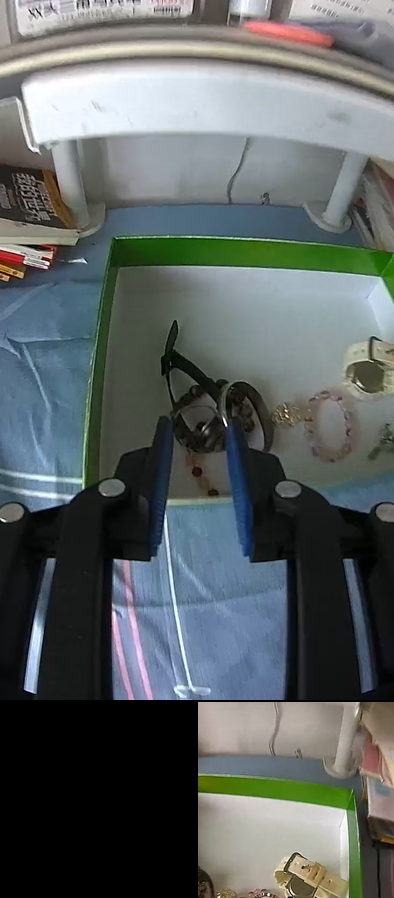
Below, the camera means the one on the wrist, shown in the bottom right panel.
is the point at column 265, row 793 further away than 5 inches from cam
Yep.

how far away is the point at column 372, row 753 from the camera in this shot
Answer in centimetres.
Roughly 27 centimetres.

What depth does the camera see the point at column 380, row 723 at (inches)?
8 inches.

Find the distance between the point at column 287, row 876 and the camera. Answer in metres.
I'd say 0.22 metres.

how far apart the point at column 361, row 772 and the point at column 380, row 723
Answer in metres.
My estimate is 0.07 metres.

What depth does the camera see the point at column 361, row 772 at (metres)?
Looks like 0.26 metres.

